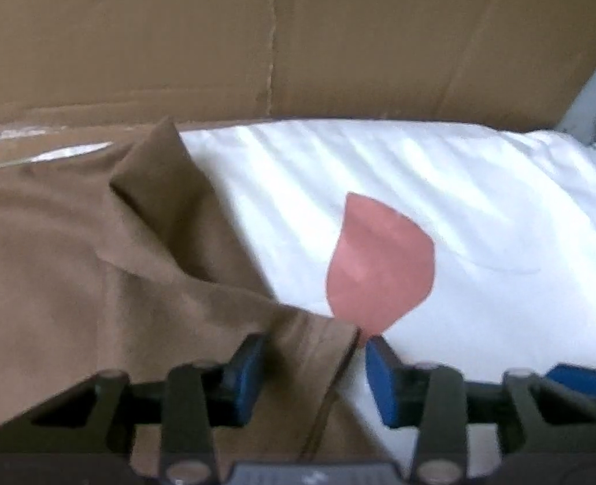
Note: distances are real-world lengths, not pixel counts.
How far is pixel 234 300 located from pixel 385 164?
119 millimetres

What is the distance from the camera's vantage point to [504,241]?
198 millimetres

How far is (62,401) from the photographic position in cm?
7.9

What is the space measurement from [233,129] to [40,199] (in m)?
0.110

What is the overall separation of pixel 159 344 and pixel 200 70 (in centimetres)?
16.6

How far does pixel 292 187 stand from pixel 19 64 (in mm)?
190

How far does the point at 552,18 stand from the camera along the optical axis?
206mm

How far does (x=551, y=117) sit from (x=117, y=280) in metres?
0.304

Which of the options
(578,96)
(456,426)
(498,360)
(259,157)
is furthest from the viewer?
(578,96)

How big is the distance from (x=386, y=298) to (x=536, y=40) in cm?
20.1

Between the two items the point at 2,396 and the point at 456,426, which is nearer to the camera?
the point at 456,426

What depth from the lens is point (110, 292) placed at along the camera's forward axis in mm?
149

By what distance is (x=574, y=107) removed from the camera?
27.1 centimetres

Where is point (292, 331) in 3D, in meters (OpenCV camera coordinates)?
(-0.002, 0.033, 0.153)

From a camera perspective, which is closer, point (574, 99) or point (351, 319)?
point (351, 319)

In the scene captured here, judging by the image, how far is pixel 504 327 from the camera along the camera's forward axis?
0.171 metres

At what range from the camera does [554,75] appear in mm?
240

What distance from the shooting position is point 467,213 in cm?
20.7

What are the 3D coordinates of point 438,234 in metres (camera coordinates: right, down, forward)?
(0.067, -0.004, 0.198)

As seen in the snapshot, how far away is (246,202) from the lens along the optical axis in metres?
0.198

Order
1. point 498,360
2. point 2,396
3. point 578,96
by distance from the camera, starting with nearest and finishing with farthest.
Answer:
point 2,396 → point 498,360 → point 578,96

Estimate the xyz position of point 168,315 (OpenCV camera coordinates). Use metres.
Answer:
(-0.046, 0.026, 0.146)

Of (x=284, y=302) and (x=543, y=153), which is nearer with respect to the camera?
(x=284, y=302)
